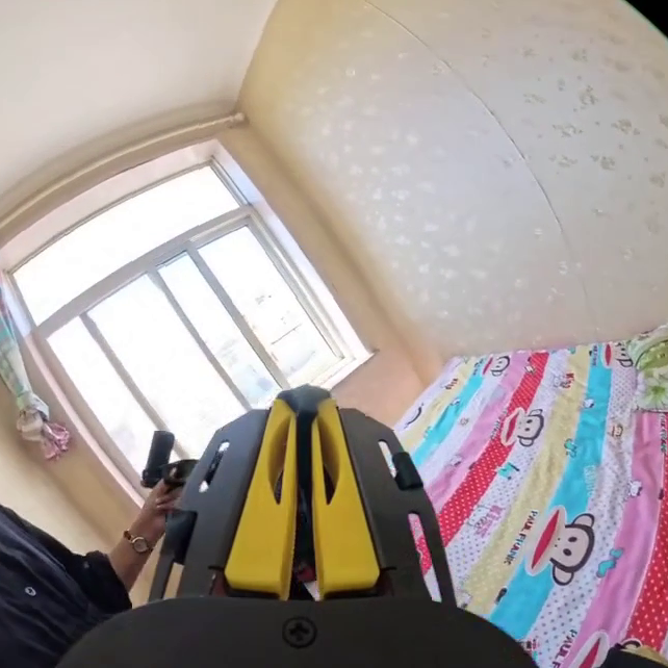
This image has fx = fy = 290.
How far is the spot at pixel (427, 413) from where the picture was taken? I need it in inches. About 61.3 inches from the camera.
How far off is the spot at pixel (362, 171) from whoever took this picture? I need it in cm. It's about 175.6 centimeters away.
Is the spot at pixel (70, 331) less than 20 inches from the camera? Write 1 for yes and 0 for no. 0
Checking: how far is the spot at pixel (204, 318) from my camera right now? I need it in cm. About 198.1 centimeters.
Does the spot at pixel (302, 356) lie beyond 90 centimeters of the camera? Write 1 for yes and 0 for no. 1
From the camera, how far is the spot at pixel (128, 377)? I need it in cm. 162.9 centimeters or so.
